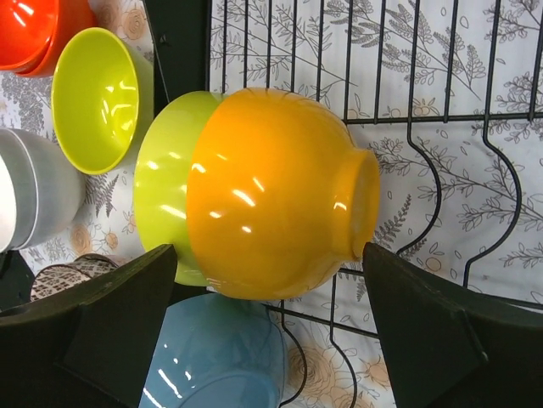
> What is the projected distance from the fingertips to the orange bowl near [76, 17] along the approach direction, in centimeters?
Approx. 22.3 centimeters.
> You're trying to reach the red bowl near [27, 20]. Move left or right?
Left.
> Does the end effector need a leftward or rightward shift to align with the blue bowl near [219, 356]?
Left.
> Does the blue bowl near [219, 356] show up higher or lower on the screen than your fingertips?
Lower.
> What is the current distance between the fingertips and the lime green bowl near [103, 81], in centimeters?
Approx. 25.0 centimeters.
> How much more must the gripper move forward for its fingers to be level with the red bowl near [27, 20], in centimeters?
Approx. 24.3 centimeters.
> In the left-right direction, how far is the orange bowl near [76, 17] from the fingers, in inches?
Left 6.5 inches.
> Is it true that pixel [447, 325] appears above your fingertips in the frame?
No.
